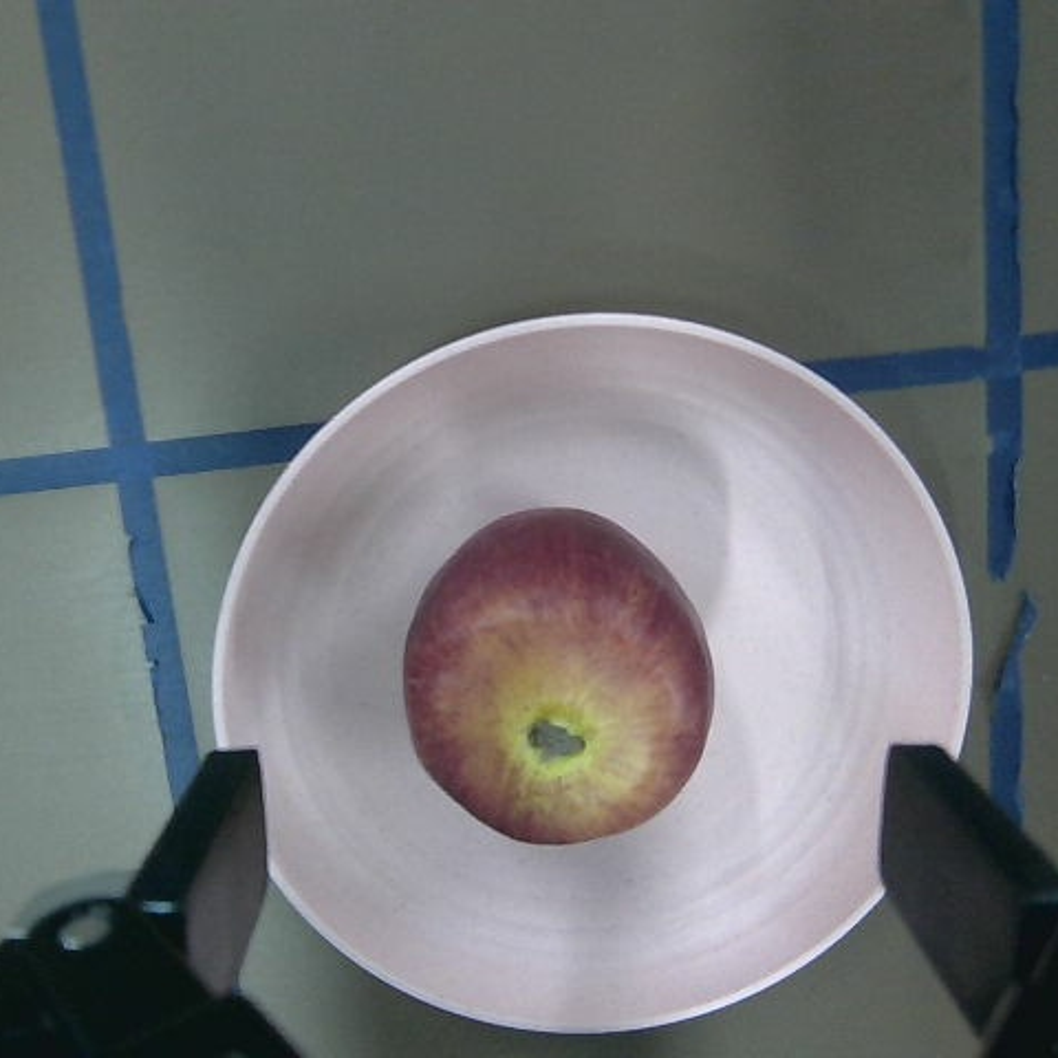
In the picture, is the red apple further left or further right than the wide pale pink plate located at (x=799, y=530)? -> left
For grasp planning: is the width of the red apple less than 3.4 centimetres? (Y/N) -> N.
